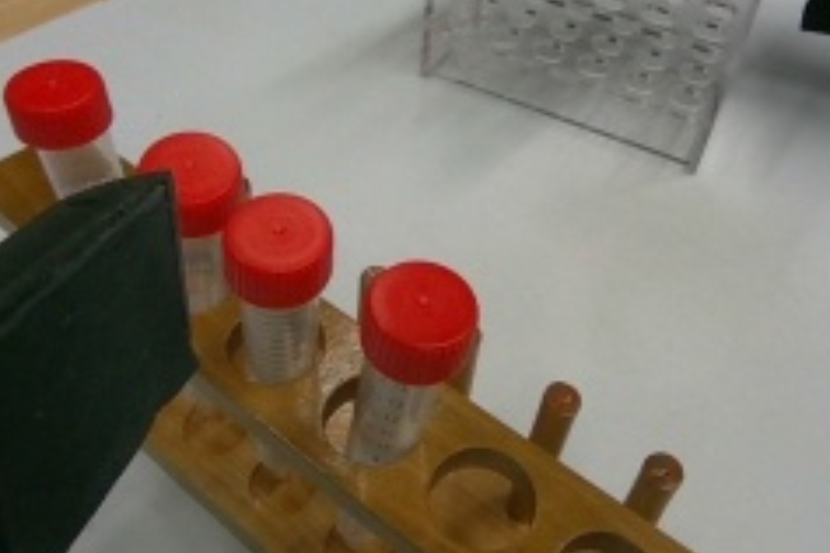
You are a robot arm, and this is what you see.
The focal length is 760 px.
The red screw cap @ [418, 323] is approximately 2.0 centimetres in width.
The distance from the camera to the red-capped test tube @ [57, 96] is 16.8 centimetres.
The scene depth at the brown wooden peg rack is 22.6 centimetres.
